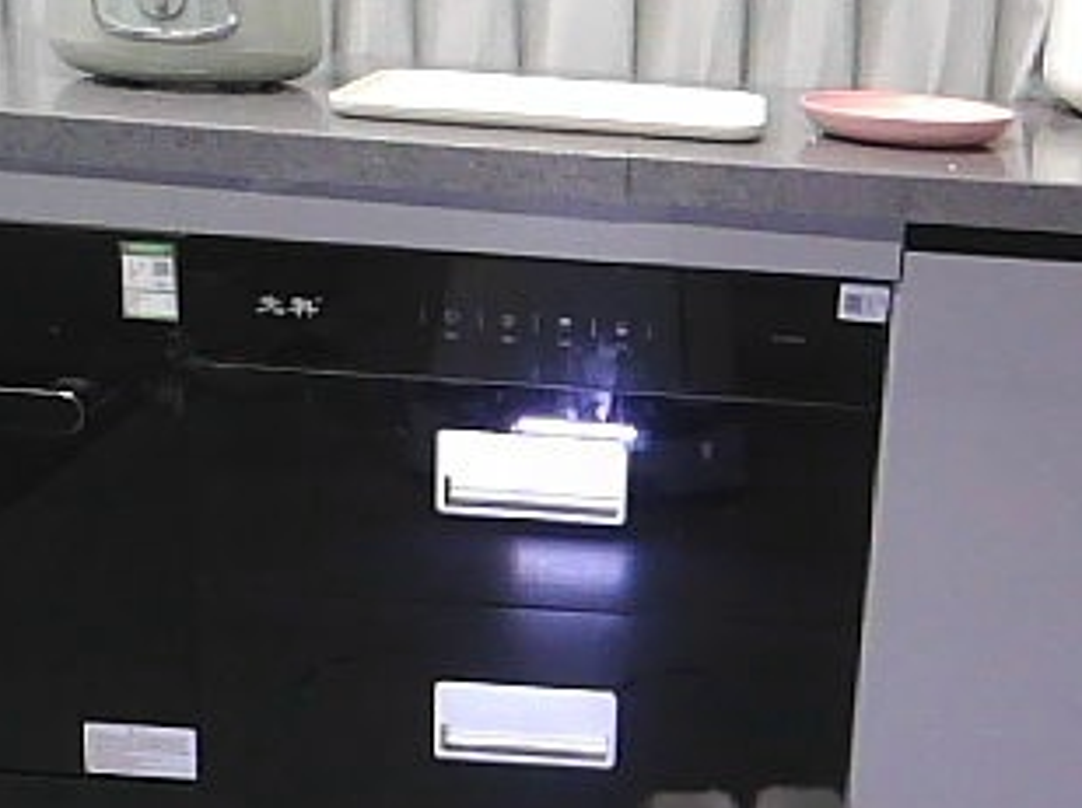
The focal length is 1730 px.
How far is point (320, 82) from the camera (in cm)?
168.6
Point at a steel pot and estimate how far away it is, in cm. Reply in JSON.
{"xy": [183, 1], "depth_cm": 151.3}
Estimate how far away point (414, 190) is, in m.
1.398
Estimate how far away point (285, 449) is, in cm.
148.3
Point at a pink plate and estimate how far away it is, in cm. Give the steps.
Position in the image: (856, 113)
Edges: (810, 118), (1013, 118)
Apparent span = 1013 − 810 = 203 px
Physical span ≈ 18.4 cm
Depth = focal length × physical span / apparent span = 1730 × 18.4 / 203 = 156.8 cm
